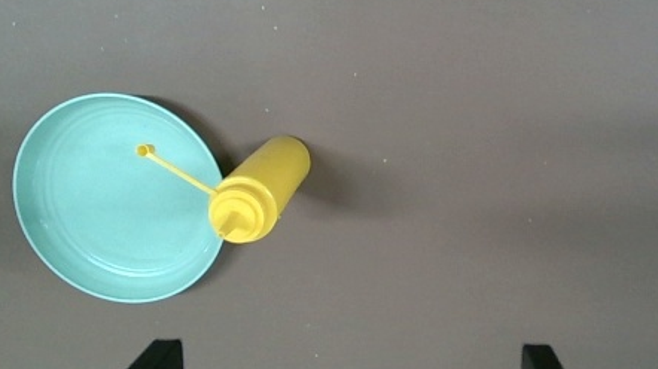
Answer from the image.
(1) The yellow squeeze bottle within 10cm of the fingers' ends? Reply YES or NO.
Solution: NO.
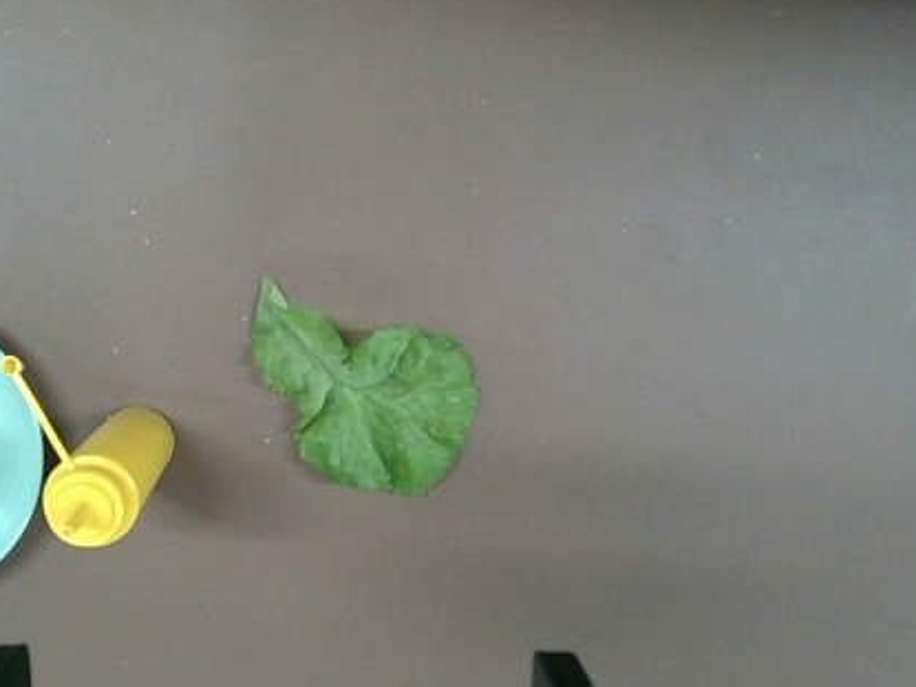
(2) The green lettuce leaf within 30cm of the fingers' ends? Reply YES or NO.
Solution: NO.
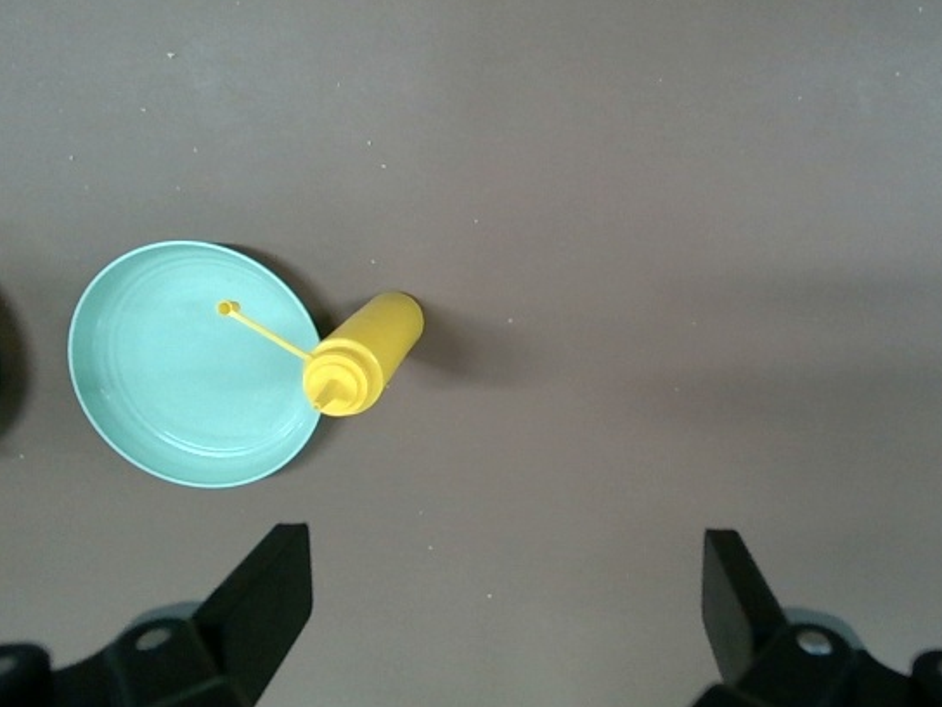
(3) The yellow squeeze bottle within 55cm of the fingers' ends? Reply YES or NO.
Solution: YES.
